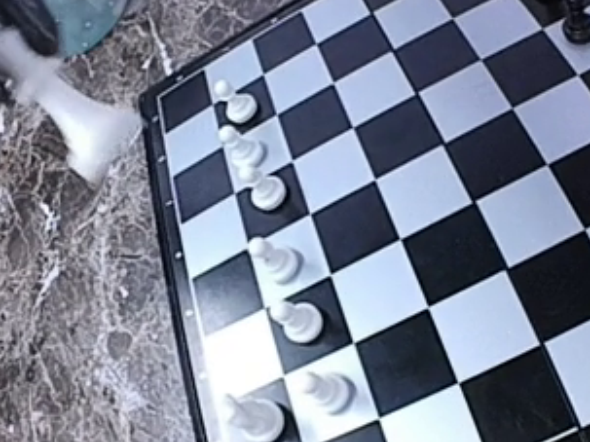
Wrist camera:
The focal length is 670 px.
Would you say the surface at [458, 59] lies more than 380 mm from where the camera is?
No
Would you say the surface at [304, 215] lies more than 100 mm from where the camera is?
Yes
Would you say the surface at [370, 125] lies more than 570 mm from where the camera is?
No
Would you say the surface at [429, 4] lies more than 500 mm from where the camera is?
No
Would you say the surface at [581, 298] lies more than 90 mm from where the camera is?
Yes
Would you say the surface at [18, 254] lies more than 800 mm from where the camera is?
No
